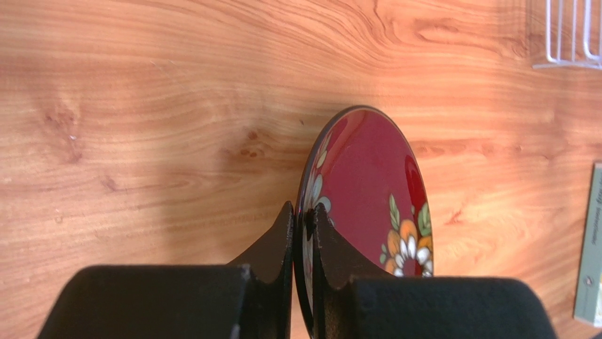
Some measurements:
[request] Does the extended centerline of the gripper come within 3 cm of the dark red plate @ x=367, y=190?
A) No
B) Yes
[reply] A
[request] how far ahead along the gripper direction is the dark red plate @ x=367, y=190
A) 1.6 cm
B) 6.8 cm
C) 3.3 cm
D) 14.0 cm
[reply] C
